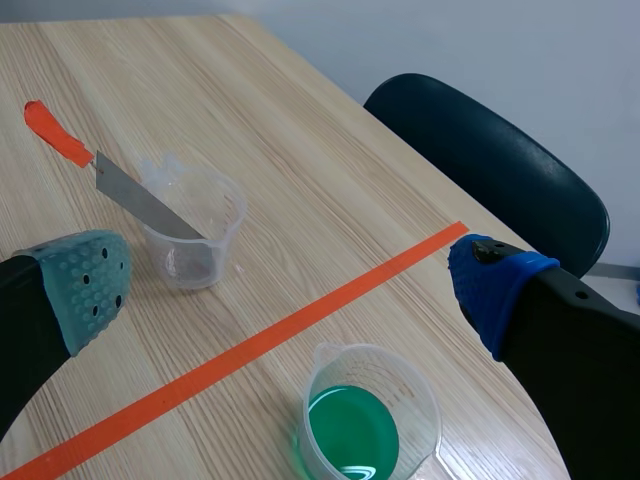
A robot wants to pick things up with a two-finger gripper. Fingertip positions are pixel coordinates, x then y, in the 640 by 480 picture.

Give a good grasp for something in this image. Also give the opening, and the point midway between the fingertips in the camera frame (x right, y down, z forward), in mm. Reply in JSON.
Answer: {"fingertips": [[37, 160], [173, 151]], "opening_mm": 90, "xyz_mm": [-160, -61, 287]}

